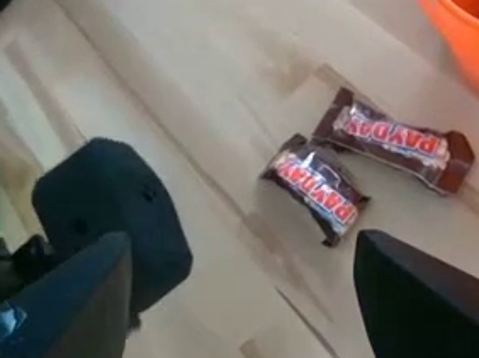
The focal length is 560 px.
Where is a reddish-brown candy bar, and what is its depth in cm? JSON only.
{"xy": [432, 153], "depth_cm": 32.5}
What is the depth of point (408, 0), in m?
0.39
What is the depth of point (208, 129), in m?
0.42
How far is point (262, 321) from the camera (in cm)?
35.5
